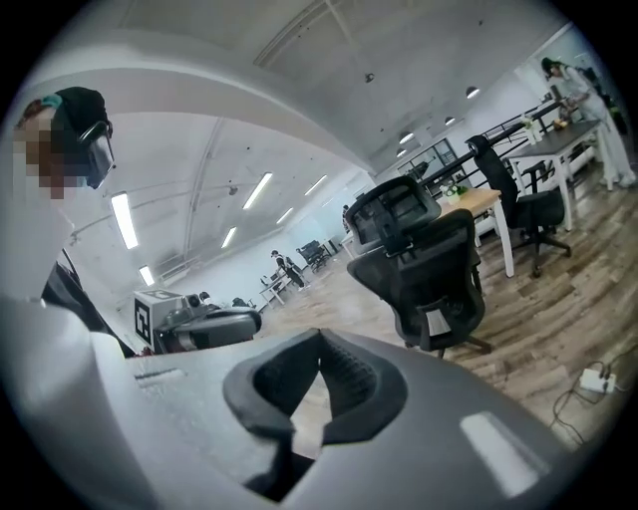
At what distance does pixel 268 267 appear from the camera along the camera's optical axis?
602.1cm

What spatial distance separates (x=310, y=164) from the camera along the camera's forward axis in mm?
5438

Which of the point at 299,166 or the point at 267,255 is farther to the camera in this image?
the point at 267,255

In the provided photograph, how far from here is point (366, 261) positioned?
580mm

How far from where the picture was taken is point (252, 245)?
6129mm

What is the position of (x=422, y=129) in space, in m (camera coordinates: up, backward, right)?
(5.602, -4.756, 4.552)

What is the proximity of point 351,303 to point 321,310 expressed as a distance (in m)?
0.726

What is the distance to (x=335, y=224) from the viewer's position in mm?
6139

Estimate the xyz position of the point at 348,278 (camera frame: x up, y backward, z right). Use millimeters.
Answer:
(-541, -3499, 674)

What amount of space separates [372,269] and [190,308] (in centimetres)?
58.3

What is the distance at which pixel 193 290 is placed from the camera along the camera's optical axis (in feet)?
13.944

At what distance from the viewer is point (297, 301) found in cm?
432.5

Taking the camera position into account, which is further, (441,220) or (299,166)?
(299,166)

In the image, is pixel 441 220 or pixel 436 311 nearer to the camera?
pixel 441 220

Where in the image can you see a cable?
[604, 384]

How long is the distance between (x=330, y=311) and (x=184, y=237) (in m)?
4.423

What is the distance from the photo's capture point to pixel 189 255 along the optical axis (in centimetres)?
445.0

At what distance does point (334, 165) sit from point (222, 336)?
718.8 centimetres
